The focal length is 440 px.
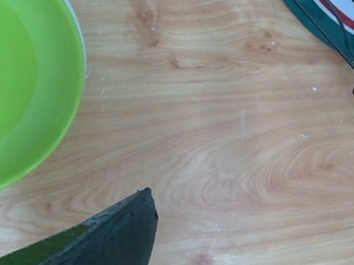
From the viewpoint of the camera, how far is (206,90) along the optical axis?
0.322 m

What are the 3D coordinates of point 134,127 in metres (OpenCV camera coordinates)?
(-0.026, -0.003, 0.308)

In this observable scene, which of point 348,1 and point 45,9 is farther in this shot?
point 348,1

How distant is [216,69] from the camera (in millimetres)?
325

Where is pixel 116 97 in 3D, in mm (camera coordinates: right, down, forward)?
(-37, -22, 305)

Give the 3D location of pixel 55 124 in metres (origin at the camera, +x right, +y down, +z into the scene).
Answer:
(-0.066, -0.004, 0.273)

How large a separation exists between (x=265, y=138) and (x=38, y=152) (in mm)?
156

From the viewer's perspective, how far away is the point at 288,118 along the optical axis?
0.339 metres

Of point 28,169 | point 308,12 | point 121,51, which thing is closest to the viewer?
point 28,169

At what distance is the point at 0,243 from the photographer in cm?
28.5

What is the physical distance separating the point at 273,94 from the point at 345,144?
0.079m

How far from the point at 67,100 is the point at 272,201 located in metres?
0.162

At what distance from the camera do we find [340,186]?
1.150ft

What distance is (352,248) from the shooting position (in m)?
0.352

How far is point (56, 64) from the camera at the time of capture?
28.1 cm

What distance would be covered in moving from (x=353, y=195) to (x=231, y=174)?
11.5cm

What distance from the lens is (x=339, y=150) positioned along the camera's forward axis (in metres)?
0.351

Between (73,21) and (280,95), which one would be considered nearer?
(73,21)

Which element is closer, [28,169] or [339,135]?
[28,169]

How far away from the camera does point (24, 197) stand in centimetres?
28.9

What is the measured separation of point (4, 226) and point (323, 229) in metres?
0.227

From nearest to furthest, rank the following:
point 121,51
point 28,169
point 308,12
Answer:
1. point 28,169
2. point 121,51
3. point 308,12
